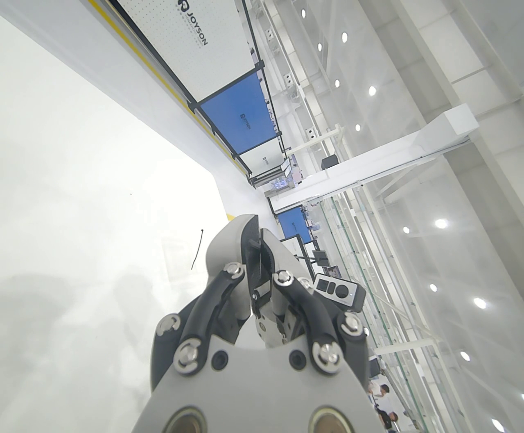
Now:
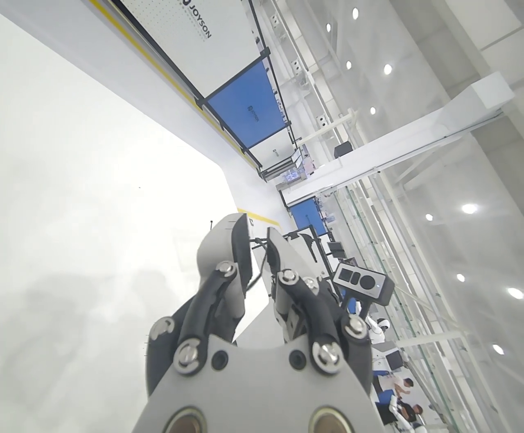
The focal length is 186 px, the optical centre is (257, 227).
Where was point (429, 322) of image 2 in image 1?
[404, 330]
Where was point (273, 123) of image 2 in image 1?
[264, 132]
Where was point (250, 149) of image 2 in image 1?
[241, 155]
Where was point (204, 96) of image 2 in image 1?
[197, 100]
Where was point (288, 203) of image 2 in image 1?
[276, 210]
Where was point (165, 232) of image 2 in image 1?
[155, 240]
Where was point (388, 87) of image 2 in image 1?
[372, 107]
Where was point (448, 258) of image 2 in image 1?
[423, 269]
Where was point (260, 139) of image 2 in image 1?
[251, 146]
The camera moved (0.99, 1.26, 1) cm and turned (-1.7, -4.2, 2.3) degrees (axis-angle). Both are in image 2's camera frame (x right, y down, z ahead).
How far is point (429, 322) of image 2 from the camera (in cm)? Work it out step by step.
Same point in image 1: (404, 330)
Lens distortion: small
Without the rotation = (404, 330) rotated by (1.7, 4.2, -2.3) degrees = (429, 323)
Disparity in y = 323 − 322 = 1 px, too small to triangulate
Estimated depth ≈ 426.7 cm
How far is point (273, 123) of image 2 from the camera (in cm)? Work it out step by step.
Same point in image 1: (264, 132)
Lens distortion: small
Without the rotation = (264, 132) rotated by (1.7, 4.2, -2.3) degrees = (274, 124)
Disparity in x = 274 − 273 = 1 px, too small to triangulate
Estimated depth ≈ 258.4 cm
